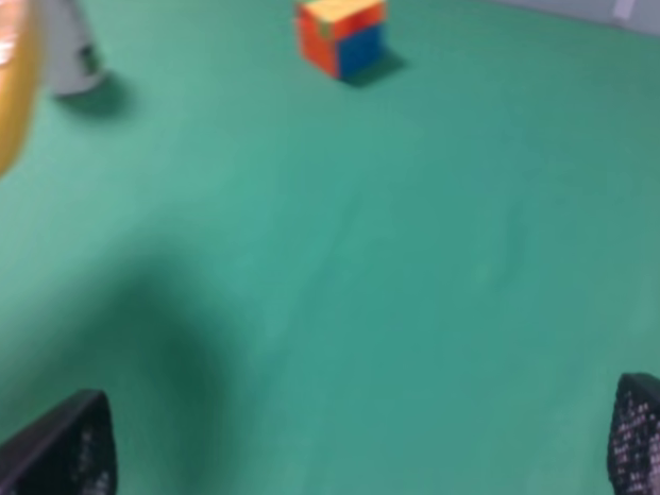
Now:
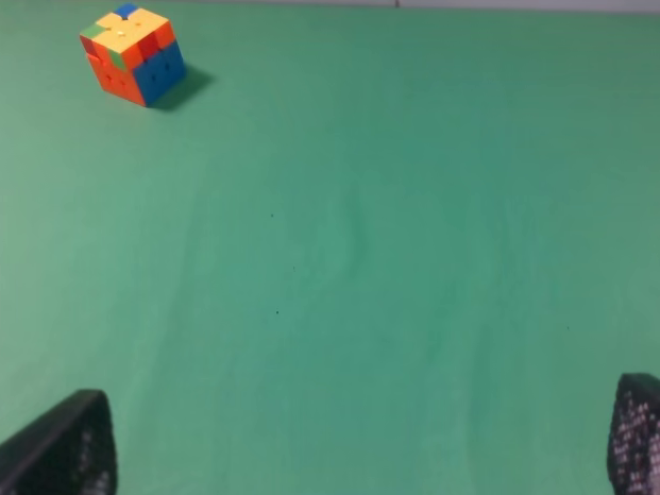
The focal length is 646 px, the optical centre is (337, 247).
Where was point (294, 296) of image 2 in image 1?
[440, 296]
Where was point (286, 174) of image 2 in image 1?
[458, 173]
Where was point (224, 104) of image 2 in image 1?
[413, 91]
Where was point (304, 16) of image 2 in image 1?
[513, 18]
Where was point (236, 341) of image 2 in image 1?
[374, 323]
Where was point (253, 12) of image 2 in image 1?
[462, 5]
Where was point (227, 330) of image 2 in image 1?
[368, 311]
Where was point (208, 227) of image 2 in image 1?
[371, 207]
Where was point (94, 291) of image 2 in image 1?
[255, 241]
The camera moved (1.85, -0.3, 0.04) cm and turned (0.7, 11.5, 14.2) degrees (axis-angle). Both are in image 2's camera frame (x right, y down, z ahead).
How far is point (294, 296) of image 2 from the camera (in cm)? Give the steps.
Match in image 1: (440, 296)
Lens distortion: small
With the camera's turn undone = (440, 296) rotated by (-0.7, -11.5, -14.2) degrees = (321, 293)
Parallax in x = 321 - 294 = 27 px
Pixels from centre = 321 - 337 = -16 px
Depth = (focal length * move right - pixels from centre * move ahead) / parallax = (646 * 1.85 - (-16) * 0.04) / 27 = (1195.1 - (-0.64)) / 27 = 1195.74 / 27 = 44.3 cm
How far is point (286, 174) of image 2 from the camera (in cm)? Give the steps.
Match in image 1: (458, 173)
Lens distortion: small
With the camera's turn undone = (458, 173) rotated by (-0.7, -11.5, -14.2) degrees = (308, 171)
Parallax in x = 308 - 286 = 22 px
Pixels from centre = 308 - 337 = -29 px
Depth = (focal length * move right - pixels from centre * move ahead) / parallax = (646 * 1.85 - (-29) * 0.04) / 22 = (1195.1 - (-1.16)) / 22 = 1196.26 / 22 = 54.4 cm
